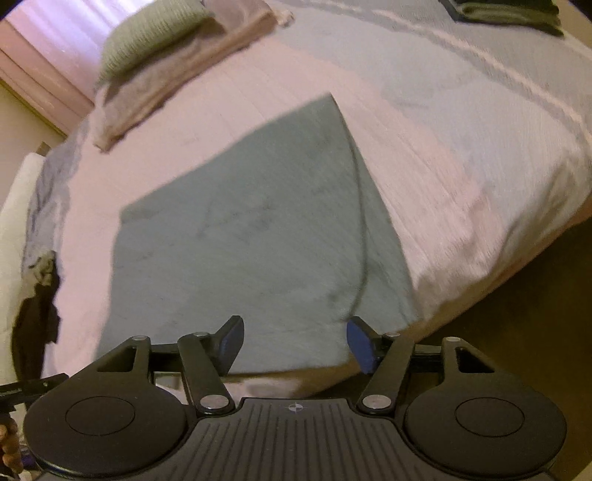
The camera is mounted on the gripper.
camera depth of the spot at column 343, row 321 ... 8 inches
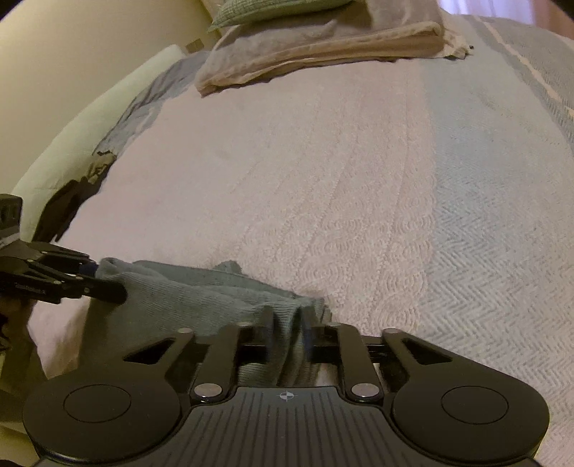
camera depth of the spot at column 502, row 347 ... 5 inches
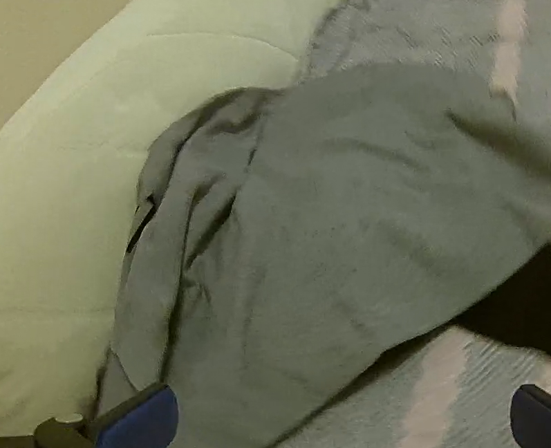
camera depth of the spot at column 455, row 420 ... 14 inches
